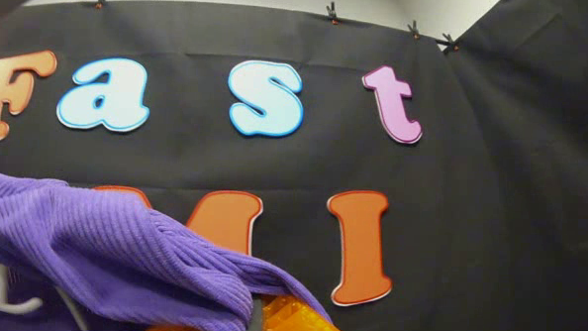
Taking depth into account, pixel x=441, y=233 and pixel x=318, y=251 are sixteen inches apart.
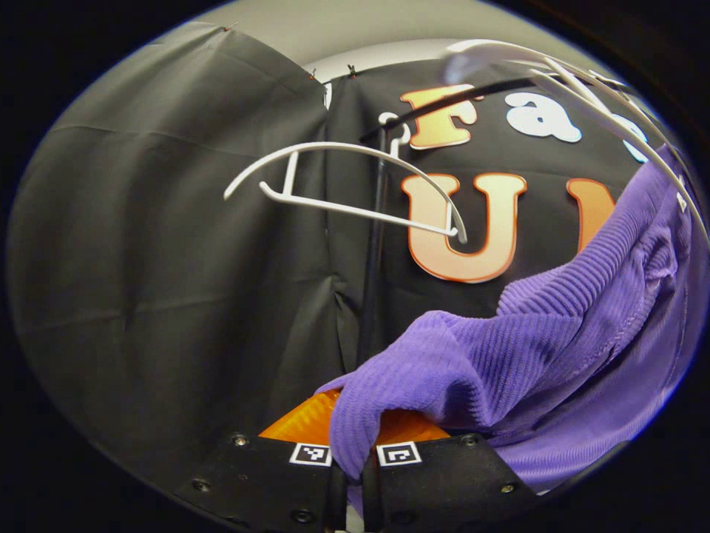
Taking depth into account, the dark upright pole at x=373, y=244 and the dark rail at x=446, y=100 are ten inches apart.
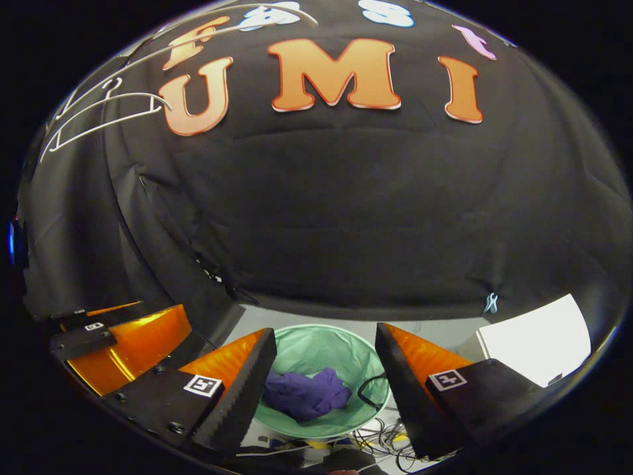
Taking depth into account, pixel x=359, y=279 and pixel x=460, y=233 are nineteen inches apart.
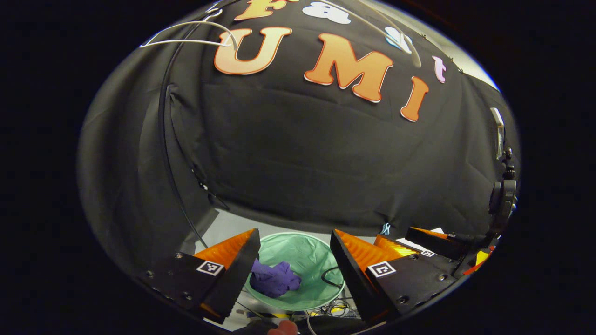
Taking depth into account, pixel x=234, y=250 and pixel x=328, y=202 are thirty-one inches apart.
